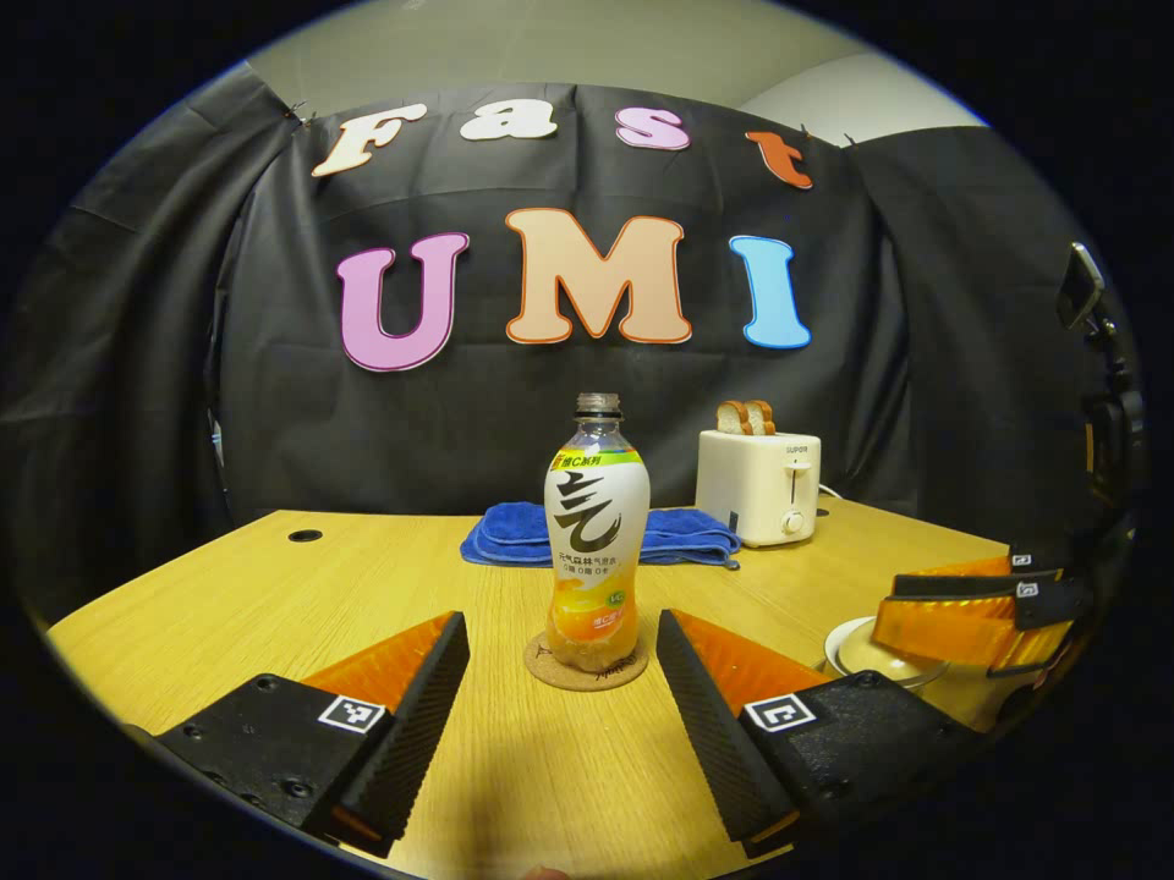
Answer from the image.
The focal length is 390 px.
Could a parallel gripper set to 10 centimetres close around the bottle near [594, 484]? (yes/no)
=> Yes
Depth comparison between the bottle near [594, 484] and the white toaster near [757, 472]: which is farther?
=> The white toaster
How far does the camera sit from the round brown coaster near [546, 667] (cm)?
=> 22.8 centimetres
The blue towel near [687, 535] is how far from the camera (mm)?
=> 454 millimetres
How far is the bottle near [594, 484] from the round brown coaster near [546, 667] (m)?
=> 0.155 metres
